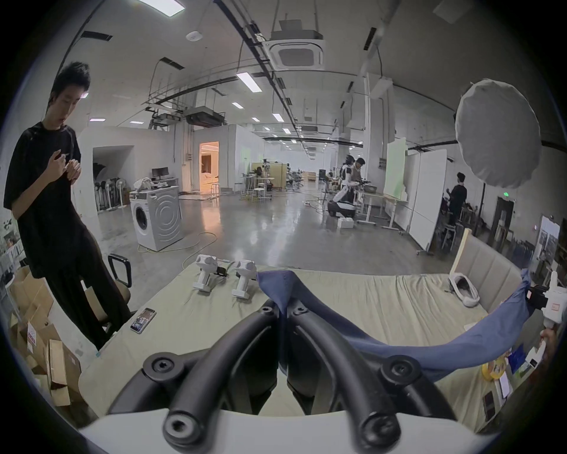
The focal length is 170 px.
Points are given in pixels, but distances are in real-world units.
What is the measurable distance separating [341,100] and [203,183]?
6862 mm

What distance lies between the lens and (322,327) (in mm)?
70

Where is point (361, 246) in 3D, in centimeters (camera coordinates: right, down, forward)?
(128.3, 30.9, 254.4)

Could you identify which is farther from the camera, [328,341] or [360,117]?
[360,117]

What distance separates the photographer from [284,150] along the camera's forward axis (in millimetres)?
6844

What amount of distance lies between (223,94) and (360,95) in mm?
5252

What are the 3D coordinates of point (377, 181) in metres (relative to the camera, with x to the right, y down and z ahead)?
(3.200, -1.586, 4.998)

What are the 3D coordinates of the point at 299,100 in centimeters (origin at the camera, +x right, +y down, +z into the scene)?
(68.8, -540.5, 576.6)

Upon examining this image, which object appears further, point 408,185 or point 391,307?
point 408,185

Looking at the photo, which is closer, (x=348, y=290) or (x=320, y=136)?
(x=348, y=290)

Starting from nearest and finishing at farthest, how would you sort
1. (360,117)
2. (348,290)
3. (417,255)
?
1. (348,290)
2. (417,255)
3. (360,117)

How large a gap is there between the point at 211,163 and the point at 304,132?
440.2 centimetres

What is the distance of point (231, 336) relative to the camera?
0.065 m

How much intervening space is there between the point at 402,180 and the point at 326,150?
4123 mm

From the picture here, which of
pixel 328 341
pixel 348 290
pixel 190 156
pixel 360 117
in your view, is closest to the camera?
pixel 328 341

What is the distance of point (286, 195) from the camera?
6.359 metres

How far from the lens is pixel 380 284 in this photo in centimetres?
87.0

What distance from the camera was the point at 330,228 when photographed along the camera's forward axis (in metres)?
3.344

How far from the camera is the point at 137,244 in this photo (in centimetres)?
201.9

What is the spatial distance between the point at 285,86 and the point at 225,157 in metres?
3.825

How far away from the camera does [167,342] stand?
17.61 inches

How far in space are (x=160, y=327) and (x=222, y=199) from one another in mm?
5446

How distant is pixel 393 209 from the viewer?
3599 millimetres
